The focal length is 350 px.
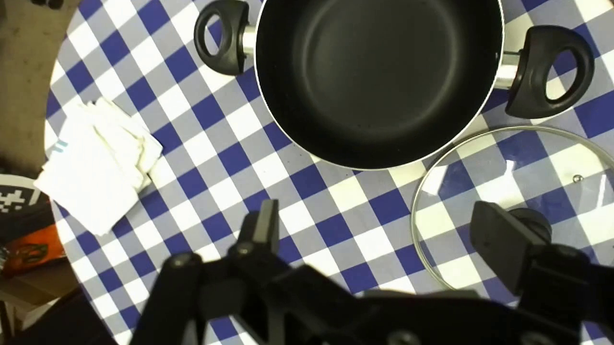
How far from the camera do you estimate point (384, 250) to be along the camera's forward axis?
51.2 cm

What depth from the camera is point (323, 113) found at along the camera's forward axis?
49.1 cm

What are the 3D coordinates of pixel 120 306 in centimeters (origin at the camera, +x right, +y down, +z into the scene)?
(-36.2, 25.8, 68.1)

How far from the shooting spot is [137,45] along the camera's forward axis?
1.803 ft

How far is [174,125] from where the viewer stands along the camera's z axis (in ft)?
1.848

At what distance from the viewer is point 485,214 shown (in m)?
0.149

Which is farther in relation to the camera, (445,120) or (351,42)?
(351,42)

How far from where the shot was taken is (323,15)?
0.463m

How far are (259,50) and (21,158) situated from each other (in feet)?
6.366

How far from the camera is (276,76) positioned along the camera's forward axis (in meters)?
0.446

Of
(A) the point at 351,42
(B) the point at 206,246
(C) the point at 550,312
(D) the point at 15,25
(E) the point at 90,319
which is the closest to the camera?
(C) the point at 550,312

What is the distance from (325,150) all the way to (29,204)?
1.794 m

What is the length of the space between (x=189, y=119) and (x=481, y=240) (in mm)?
492

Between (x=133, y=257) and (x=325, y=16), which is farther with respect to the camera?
(x=133, y=257)

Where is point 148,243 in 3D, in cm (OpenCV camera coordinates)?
(-28.4, 12.5, 63.0)

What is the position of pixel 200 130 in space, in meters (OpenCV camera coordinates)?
(-0.169, -0.068, 0.552)

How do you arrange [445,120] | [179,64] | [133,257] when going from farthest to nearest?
1. [133,257]
2. [179,64]
3. [445,120]

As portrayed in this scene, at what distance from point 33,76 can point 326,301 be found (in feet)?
6.730

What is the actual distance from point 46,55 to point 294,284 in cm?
197.0

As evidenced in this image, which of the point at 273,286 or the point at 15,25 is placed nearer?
the point at 273,286

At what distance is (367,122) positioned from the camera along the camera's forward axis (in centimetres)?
47.8

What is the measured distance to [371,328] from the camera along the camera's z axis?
0.246 ft

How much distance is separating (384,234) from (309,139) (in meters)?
0.184
